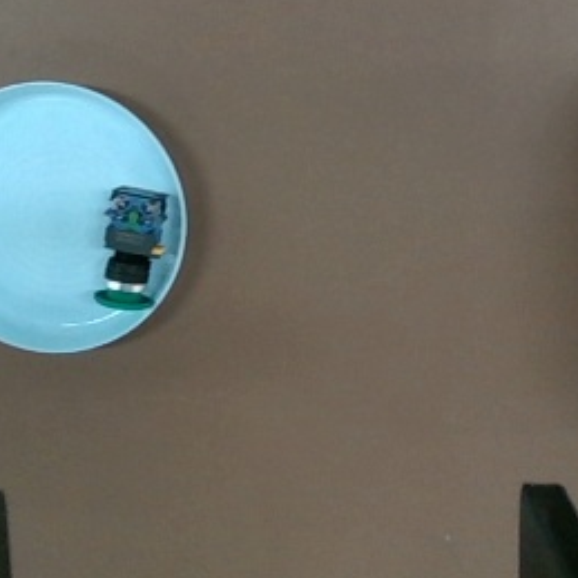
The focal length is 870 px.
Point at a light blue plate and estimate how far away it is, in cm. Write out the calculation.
Location: (21, 170)
Edge pixels: (50, 83), (50, 351)
Apparent span = 351 - 83 = 268 px
Actual span ~ 18.3 cm
Depth = focal length * actual span / apparent span = 870 * 18.3 / 268 = 59.4 cm
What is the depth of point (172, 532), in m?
0.621
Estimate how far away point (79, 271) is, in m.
0.596
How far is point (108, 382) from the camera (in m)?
0.608
